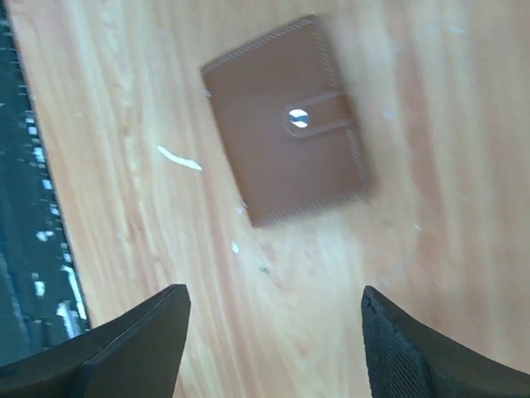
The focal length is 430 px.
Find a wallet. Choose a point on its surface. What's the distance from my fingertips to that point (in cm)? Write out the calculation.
Where the fingertips would meet: pixel (270, 295), depth ~ 14.9 cm
Wallet: pixel (278, 97), depth ~ 24.6 cm
Forward = object depth - fingertip depth = 24.6 - 14.9 = 9.7 cm
Right of the fingertips ~ 0.0 cm
Down from the fingertips ~ -10.0 cm
Distance = sqrt(forward**2 + right**2 + down**2) = sqrt(9.7**2 + 0.0**2 + (-10.0)**2) = 13.9 cm
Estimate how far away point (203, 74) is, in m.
0.265
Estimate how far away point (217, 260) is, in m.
0.301
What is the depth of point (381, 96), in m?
0.252
